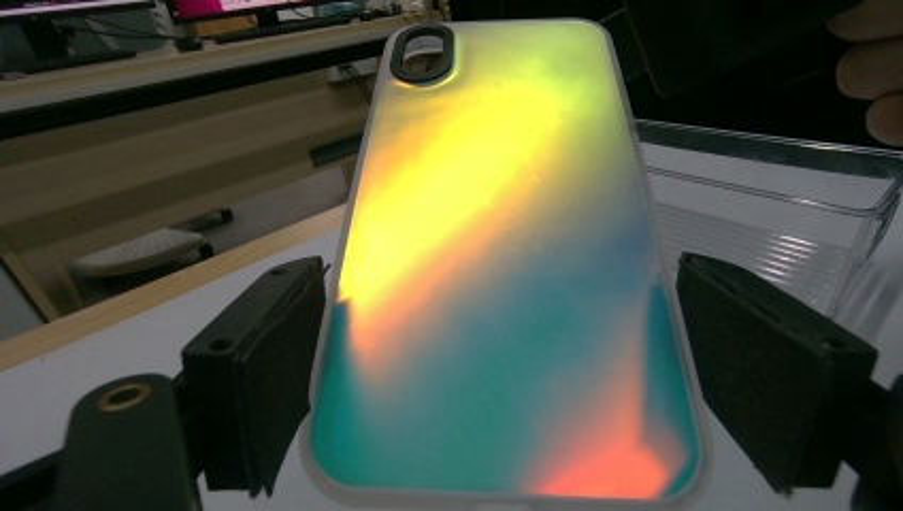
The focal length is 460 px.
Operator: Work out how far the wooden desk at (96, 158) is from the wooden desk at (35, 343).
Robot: 996 millimetres
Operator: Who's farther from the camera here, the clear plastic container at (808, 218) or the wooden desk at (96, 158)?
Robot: the wooden desk
